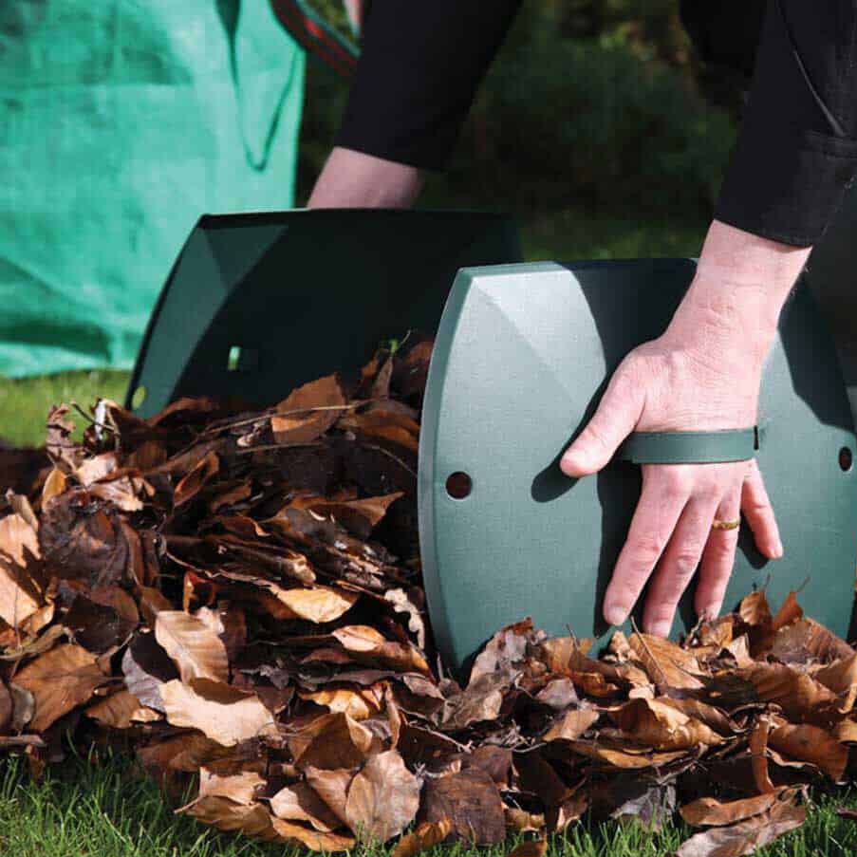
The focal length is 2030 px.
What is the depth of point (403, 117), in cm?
158.8
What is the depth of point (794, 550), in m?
1.350
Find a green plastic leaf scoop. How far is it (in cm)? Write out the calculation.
Pixel: (582, 524)
Edge pixels: (422, 446), (854, 461)
Apparent size = sqrt((854 - 422)^2 + (461 - 446)^2) = 432 px
True size ≈ 26.8 cm
Depth = focal length * true size / apparent size = 2030 * 26.8 / 432 = 125.9 cm
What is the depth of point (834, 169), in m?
1.214
